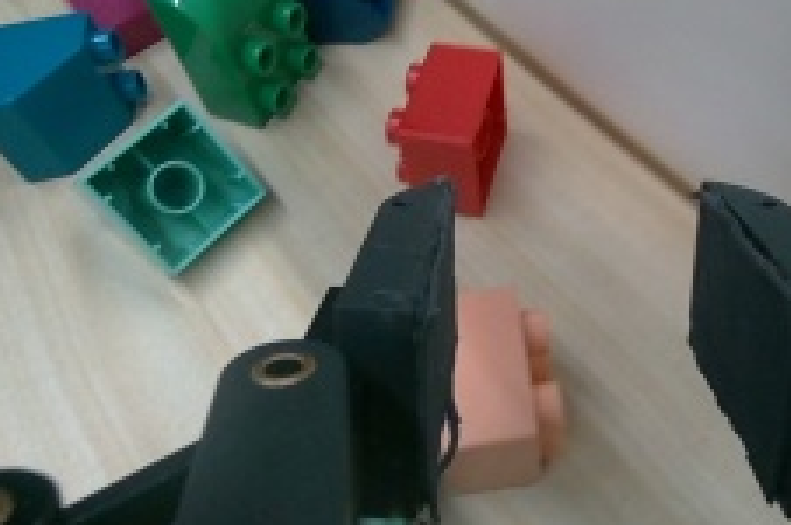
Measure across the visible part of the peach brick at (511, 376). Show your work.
Physical size ≈ 3.7 cm
Endpoints: (505, 487), (516, 298)
Size in pixels = √((516 − 505)² + (487 − 298)²) = 189 px
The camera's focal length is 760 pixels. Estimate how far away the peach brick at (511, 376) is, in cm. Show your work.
Distance = focal length × physical size / size in pixels = 760 × 3.7 / 189 = 14.9 cm
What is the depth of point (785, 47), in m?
0.146
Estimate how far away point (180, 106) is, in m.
0.189
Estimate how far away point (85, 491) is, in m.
0.165
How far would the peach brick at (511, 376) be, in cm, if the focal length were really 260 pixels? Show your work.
Distance = focal length × physical size / size in pixels = 260 × 3.7 / 189 = 5.1 cm
